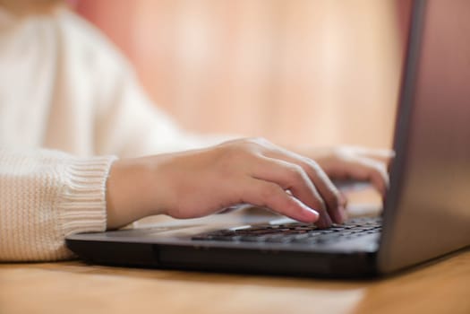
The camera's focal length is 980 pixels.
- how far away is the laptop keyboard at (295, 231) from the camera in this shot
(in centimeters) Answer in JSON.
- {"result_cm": 69.6}
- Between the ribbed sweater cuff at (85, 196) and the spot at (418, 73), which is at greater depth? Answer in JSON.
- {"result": "ribbed sweater cuff at (85, 196)"}
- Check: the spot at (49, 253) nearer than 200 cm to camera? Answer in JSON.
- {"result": true}
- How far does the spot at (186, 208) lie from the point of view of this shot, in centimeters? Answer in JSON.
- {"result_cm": 73.6}
